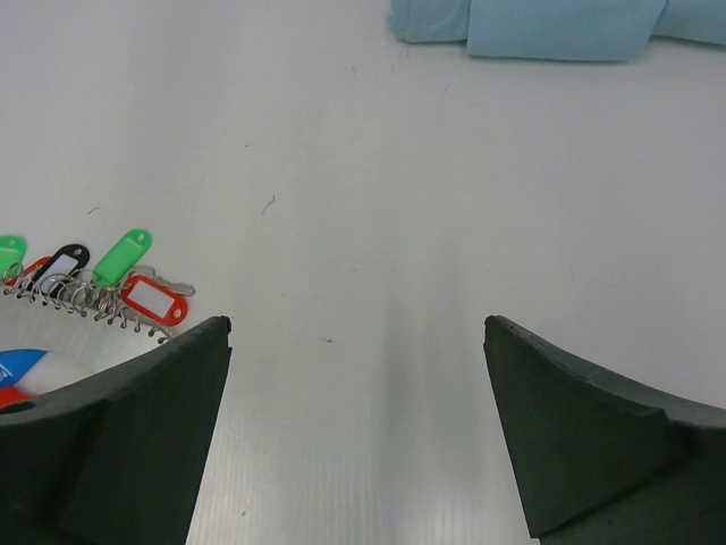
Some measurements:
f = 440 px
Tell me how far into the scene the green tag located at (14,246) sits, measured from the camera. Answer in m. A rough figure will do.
~0.32 meters
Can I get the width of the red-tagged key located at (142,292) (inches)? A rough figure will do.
~1 inch
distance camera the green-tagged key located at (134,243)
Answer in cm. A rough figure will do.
~31 centimeters
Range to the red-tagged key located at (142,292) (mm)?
~300 millimeters
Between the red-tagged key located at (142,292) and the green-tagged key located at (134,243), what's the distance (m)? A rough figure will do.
~0.04 meters
